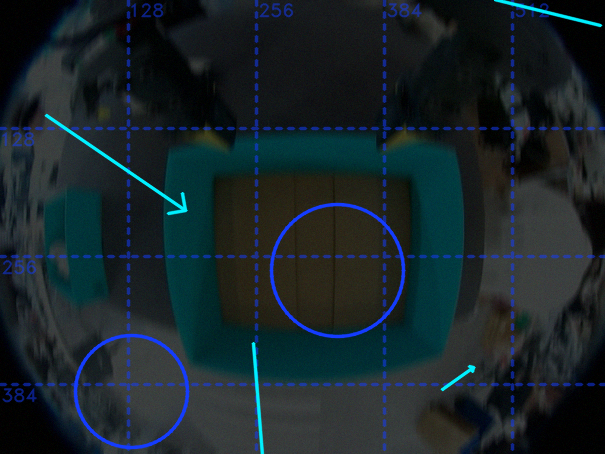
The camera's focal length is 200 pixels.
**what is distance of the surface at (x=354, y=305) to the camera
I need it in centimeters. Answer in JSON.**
{"result_cm": 33}

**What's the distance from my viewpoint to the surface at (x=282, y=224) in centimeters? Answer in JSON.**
{"result_cm": 33}

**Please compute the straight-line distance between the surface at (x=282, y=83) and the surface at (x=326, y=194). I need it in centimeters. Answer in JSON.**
{"result_cm": 25}

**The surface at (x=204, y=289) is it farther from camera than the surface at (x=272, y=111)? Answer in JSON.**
{"result": false}

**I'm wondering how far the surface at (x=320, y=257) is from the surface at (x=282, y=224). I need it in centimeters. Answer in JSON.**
{"result_cm": 9}

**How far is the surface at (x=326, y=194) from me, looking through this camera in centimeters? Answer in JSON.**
{"result_cm": 33}

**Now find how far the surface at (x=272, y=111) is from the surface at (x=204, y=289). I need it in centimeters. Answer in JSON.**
{"result_cm": 34}

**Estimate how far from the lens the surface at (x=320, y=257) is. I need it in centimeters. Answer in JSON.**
{"result_cm": 33}

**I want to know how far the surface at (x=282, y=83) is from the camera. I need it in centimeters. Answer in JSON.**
{"result_cm": 34}

